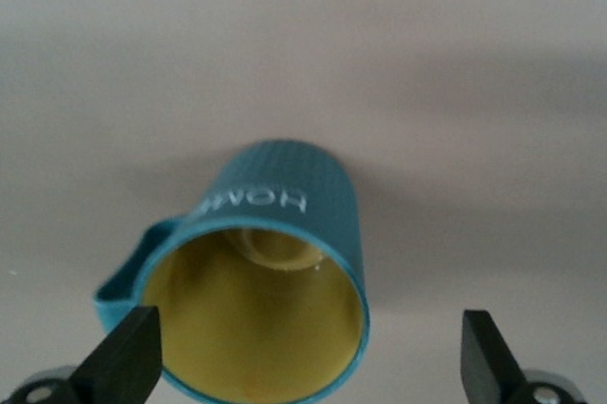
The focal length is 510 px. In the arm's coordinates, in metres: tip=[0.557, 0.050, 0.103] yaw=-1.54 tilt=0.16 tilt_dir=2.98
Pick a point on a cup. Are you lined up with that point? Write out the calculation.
Cup: at (251, 277)
Spot straight below the gripper: (333, 192)
Offset right in the image ≈ -0.042 m
Offset up in the image ≈ -0.041 m
Image right, in the arm's axes = (cos(yaw), sin(yaw)) = (cos(-1.54), sin(-1.54)) = (0.031, -1.000)
Image up, in the arm's axes = (-sin(yaw), cos(yaw)) = (1.000, 0.031)
Move = offset right · image right + offset up · image up = -0.042 · (0.031, -1.000) + (-0.041) · (1.000, 0.031) = (-0.042, 0.041) m
New position = tip + move = (0.557, 0.050) + (-0.042, 0.041) = (0.515, 0.091) m
Distance to move = √((-0.042)² + 0.041²) = 0.059 m
Lined up (within 0.02 m)? 0.059 ≥ 0.02, so no
